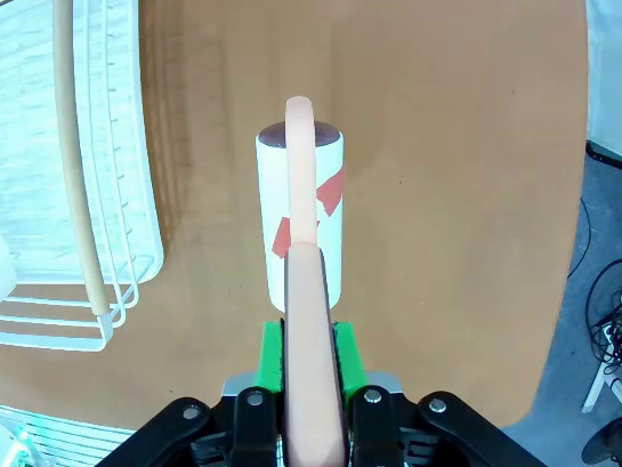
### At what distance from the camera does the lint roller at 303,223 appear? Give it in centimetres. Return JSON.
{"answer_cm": 17.0}

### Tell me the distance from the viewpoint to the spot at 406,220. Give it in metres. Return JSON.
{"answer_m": 0.373}

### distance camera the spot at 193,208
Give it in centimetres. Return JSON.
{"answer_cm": 38.0}

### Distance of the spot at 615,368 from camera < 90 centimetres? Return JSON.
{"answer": false}

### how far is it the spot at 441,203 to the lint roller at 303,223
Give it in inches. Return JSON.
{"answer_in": 9.1}

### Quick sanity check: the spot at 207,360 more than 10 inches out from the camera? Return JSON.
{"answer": true}

